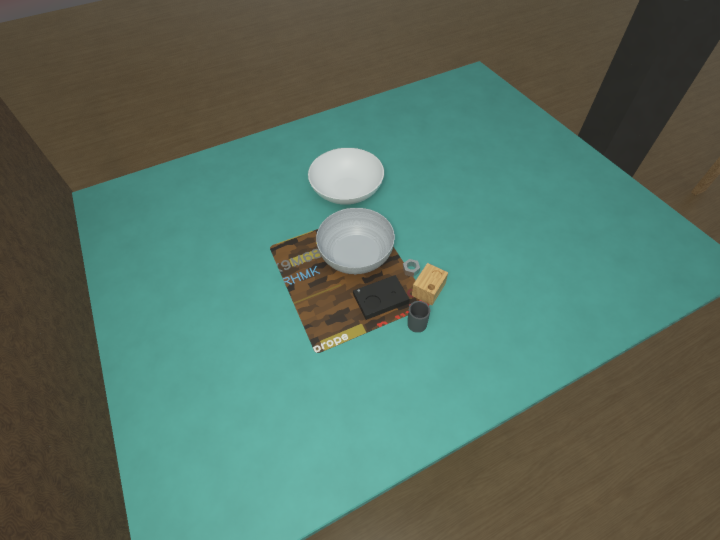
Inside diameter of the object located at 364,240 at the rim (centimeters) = 16.2
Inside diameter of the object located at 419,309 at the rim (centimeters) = 3.4
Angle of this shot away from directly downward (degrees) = 36
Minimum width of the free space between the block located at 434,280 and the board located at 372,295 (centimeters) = 1.4
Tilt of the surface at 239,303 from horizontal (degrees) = 0
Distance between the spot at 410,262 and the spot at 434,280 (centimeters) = 8.2
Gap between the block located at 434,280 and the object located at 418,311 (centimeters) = 3.2
